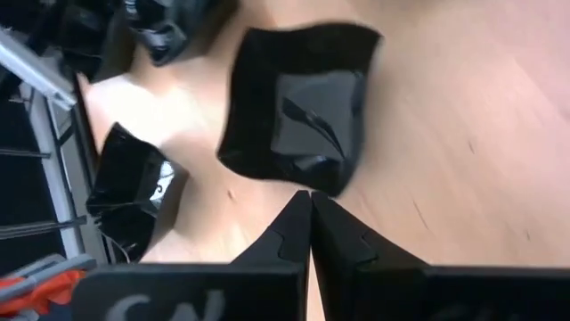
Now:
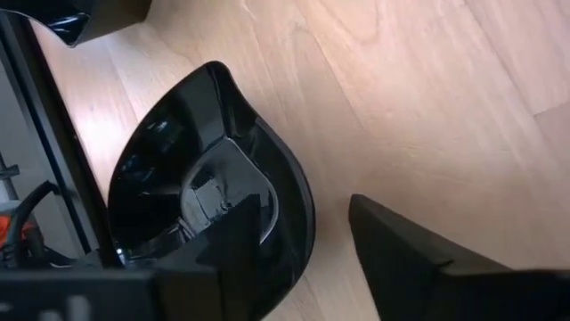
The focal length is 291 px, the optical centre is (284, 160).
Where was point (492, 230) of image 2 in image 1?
out of view
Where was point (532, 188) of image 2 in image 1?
out of view
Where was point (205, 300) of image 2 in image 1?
on the gripper
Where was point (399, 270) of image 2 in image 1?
on the gripper
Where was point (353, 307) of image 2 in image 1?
out of view
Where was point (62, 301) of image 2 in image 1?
on the gripper
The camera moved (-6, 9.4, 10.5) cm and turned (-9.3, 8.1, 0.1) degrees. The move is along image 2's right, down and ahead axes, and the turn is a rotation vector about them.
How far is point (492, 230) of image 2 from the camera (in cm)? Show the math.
Match in image 1: out of view, so can't triangulate
Depth: about 9.1 cm
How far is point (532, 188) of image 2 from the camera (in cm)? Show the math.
Match in image 1: out of view, so can't triangulate
Depth: about 8.6 cm
